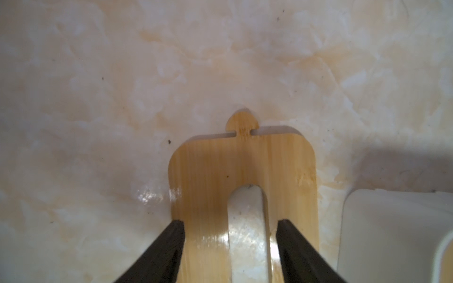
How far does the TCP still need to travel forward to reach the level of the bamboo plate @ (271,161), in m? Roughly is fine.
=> The bamboo plate @ (271,161): 0.04 m.
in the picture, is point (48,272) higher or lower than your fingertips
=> Point (48,272) is lower in the picture.
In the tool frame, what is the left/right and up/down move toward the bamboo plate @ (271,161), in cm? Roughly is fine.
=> The gripper should go 3 cm right and 2 cm up.
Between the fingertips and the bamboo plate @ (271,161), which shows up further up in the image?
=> The bamboo plate @ (271,161) is further up in the image.
